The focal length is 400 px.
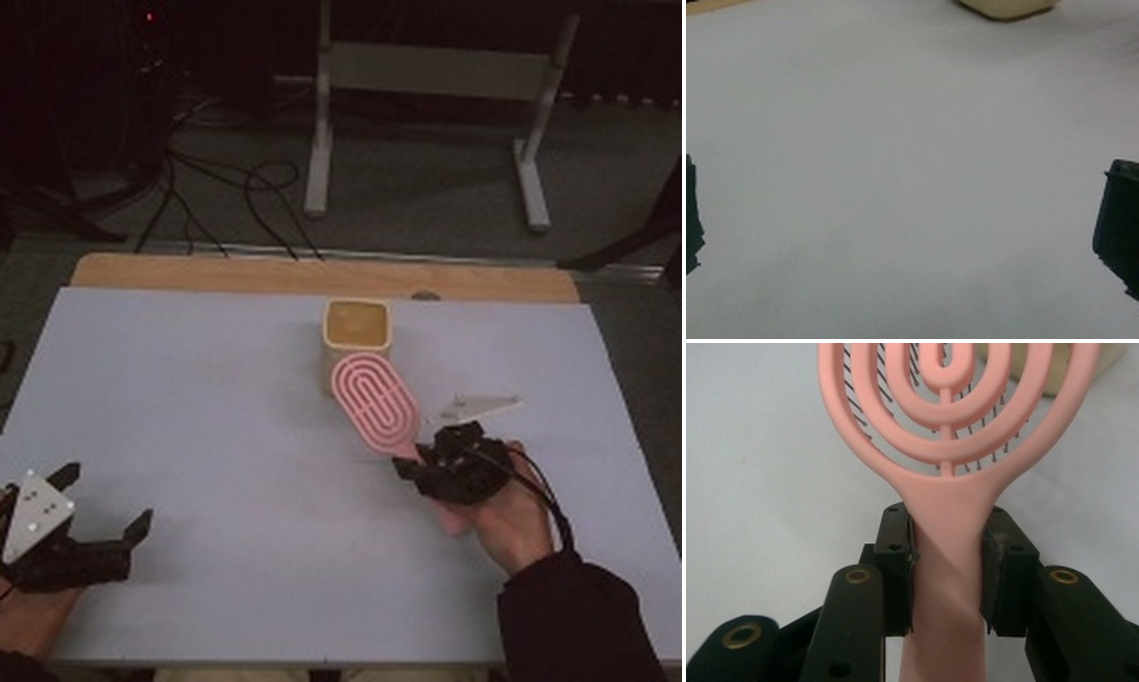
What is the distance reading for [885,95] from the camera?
260mm

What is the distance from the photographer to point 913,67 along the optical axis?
28.7 cm

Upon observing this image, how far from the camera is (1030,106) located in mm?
257

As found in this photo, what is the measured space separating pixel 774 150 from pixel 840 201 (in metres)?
0.054

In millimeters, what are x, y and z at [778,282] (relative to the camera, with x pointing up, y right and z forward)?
(-46, -55, 158)

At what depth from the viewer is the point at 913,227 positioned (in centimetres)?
18.4

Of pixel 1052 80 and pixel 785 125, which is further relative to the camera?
pixel 1052 80

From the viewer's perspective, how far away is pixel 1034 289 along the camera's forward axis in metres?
0.165

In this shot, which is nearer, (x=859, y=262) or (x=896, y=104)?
(x=859, y=262)

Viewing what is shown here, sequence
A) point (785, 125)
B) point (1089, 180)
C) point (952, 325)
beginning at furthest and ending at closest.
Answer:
point (785, 125), point (1089, 180), point (952, 325)

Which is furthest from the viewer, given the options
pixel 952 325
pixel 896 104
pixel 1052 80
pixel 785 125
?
pixel 1052 80

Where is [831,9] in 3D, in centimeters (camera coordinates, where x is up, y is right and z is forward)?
(14.8, -7.5, 36.0)

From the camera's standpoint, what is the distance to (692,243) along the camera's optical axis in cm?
8.0

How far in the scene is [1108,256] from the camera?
0.310 feet

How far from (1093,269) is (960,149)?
86mm

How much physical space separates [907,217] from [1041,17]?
9.91 inches

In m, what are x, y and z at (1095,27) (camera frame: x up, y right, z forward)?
(0.116, 0.146, 0.342)

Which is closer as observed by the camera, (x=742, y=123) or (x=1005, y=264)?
(x=1005, y=264)

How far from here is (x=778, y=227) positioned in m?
0.178

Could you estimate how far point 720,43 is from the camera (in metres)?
0.307

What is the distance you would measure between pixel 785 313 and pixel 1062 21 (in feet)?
1.045

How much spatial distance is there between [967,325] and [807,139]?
0.130 meters

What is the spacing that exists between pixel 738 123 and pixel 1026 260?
0.575 ft
